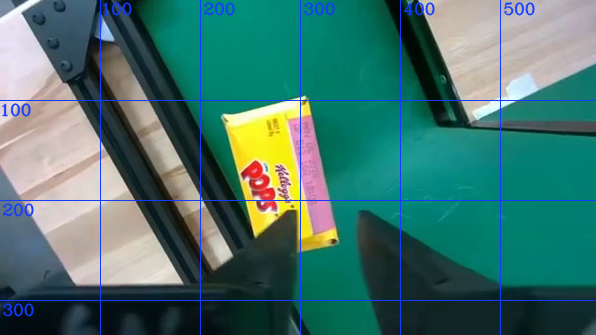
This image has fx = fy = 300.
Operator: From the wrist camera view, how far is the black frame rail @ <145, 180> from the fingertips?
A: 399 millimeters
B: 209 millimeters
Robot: B
